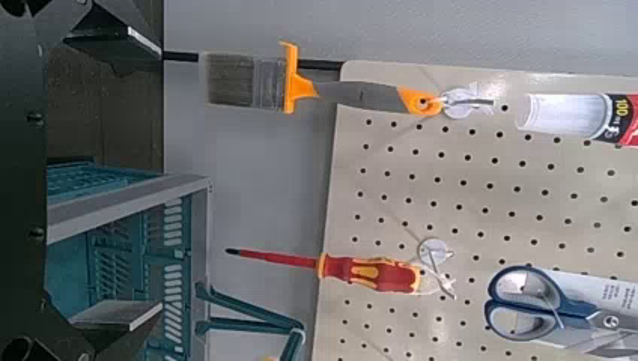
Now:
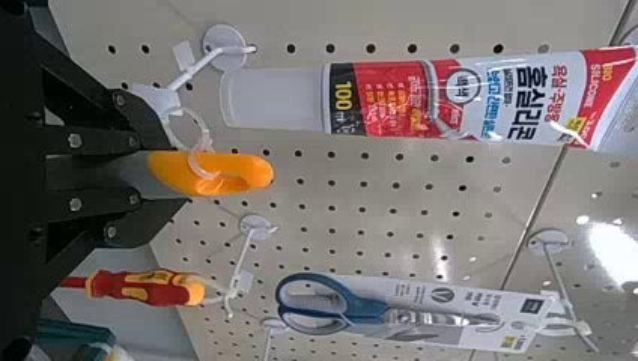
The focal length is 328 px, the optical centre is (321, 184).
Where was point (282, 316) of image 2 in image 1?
[488, 313]
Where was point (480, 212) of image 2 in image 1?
out of view
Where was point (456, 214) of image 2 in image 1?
[619, 255]
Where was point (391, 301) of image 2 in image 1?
[599, 304]
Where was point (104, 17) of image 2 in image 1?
[379, 75]
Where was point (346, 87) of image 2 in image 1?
[624, 102]
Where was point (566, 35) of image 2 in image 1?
out of view
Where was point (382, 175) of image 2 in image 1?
[557, 211]
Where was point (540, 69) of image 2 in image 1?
out of view
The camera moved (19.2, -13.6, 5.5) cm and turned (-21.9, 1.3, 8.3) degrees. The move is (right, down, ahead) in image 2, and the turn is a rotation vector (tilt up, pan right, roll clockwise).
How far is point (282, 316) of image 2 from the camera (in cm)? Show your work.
In image 1: (488, 313)
Lens distortion: small
Corrected for the turn = (488, 313) rotated by (21.9, -1.3, -8.3) degrees = (476, 159)
Disparity in x = 476 - 282 = 194 px
Pixels from centre = 476 - 321 = 155 px
Depth = (focal length * move right - pixels from centre * move ahead) / disparity = (328 * 19.2 - 155 * 5.5) / 194 = (6297.6 - 852.5) / 194 = 5445.1 / 194 = 28.1 cm
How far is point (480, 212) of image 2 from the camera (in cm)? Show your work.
In image 1: out of view, so can't triangulate
Depth by eye ≈ 29.9 cm
